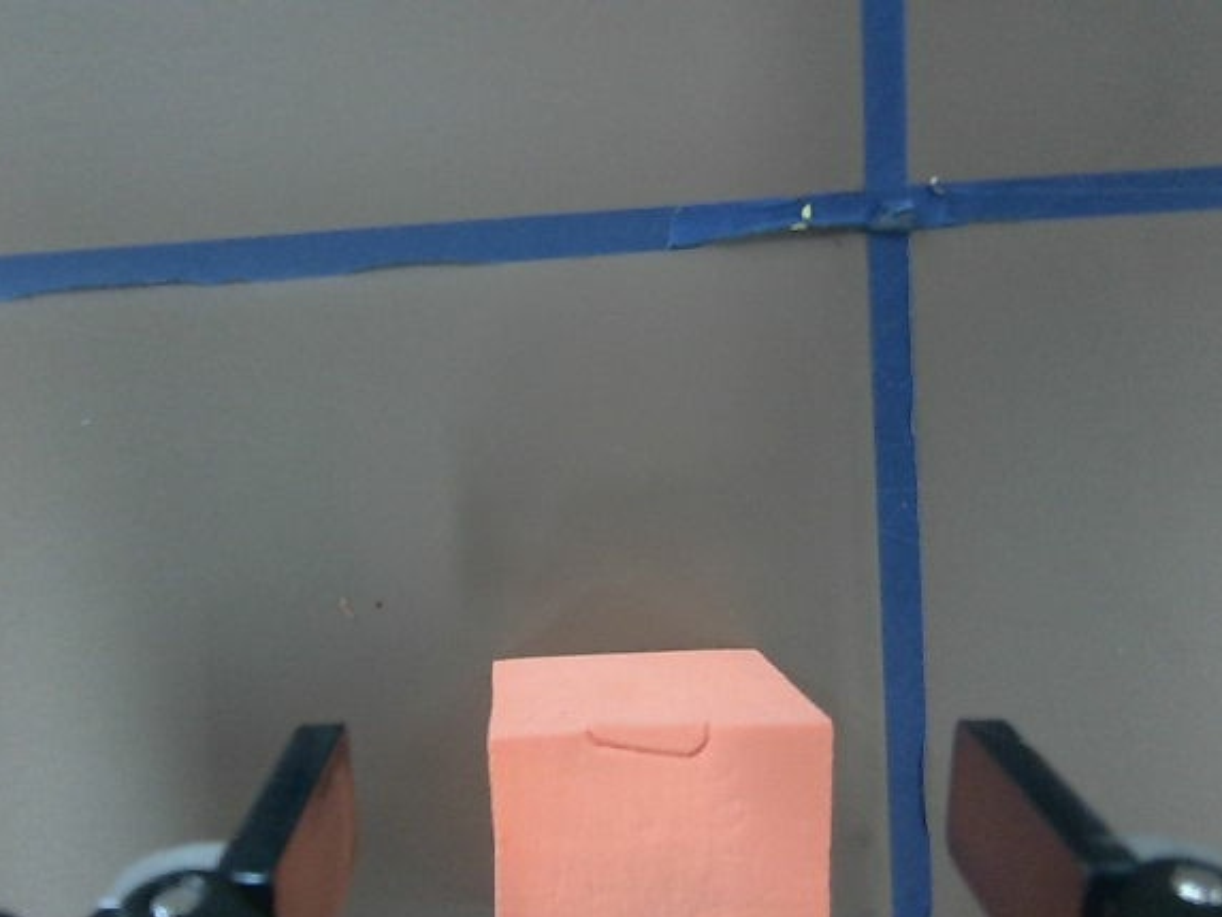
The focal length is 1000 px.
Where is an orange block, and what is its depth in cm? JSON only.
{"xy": [666, 779], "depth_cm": 16.6}
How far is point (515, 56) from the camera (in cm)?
21.5
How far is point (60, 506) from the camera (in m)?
0.218
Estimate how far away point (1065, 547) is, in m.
0.230
